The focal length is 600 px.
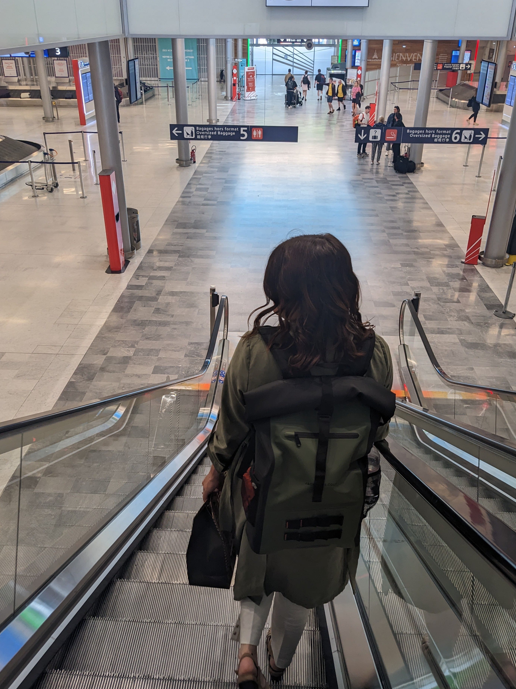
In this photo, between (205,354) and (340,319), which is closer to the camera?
(340,319)

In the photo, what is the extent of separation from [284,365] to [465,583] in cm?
79

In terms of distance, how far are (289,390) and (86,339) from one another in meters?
8.17

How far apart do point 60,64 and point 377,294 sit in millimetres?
26523

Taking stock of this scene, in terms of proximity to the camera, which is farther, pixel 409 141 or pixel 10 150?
pixel 10 150

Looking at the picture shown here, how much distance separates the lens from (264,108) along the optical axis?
28.8 metres

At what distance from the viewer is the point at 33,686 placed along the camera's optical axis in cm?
216

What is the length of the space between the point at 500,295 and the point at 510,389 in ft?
13.4

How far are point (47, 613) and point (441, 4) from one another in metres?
11.0

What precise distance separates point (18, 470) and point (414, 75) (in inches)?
1495

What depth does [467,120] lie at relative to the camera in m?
26.1

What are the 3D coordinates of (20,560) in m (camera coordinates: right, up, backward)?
(-0.94, -0.85, -2.36)

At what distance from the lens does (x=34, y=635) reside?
227 cm

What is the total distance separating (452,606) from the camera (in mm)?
1774

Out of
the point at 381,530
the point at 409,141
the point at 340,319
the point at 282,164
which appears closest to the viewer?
the point at 340,319

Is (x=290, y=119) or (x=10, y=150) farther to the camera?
(x=290, y=119)

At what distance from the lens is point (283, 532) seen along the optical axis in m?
1.81

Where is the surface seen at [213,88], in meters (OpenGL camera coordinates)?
(-1.79, 10.22, -23.96)

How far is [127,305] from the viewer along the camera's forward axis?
10.5m

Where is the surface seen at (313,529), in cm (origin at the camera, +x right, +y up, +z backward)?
(17, -56, -183)

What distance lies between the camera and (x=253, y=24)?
10.5m

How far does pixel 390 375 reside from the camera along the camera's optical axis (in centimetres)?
183

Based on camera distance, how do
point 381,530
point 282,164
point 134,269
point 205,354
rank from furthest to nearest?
point 282,164, point 134,269, point 205,354, point 381,530
